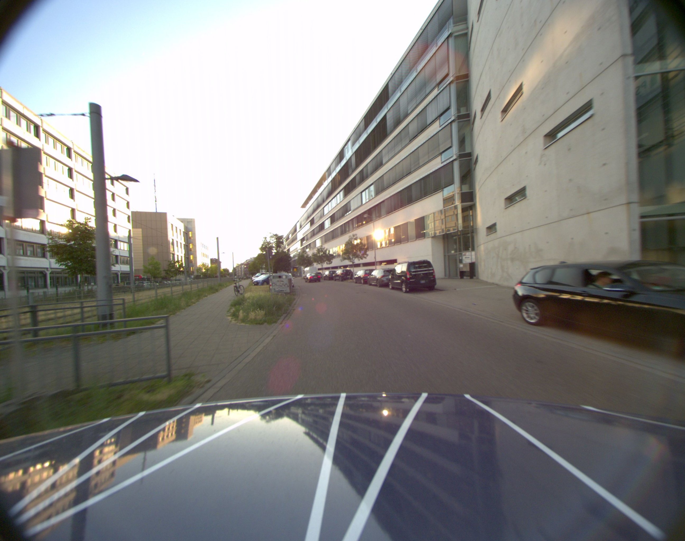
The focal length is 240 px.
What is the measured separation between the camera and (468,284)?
16.8 metres

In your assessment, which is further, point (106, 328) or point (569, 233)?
point (569, 233)

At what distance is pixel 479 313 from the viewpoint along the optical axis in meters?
7.81

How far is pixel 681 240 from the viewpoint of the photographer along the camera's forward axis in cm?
741

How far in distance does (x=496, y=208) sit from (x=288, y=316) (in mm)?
12930

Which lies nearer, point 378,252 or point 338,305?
point 338,305

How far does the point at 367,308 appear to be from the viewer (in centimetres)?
1029

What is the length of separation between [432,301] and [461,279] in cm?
1173

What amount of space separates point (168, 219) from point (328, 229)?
5211cm

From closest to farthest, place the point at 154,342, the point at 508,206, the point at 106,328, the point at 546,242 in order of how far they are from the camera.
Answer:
the point at 154,342
the point at 106,328
the point at 546,242
the point at 508,206

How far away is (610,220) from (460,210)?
43.0 feet

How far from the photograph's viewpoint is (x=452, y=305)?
9.52m

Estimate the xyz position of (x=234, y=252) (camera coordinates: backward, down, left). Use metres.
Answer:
(-51.97, -4.36, 23.66)

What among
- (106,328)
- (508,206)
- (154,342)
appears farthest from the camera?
(508,206)

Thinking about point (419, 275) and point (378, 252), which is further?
point (378, 252)

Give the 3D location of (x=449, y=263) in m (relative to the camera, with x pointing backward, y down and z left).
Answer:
(-23.28, -0.94, -10.28)

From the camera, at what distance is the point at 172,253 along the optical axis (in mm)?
73515

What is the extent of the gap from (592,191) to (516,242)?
453 centimetres

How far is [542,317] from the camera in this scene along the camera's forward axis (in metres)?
5.30

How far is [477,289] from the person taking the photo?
13299 mm

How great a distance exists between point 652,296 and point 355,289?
16.1 metres

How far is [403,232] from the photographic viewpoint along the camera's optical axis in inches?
1061

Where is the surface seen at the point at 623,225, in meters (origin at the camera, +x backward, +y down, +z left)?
(-6.61, -1.29, -7.69)
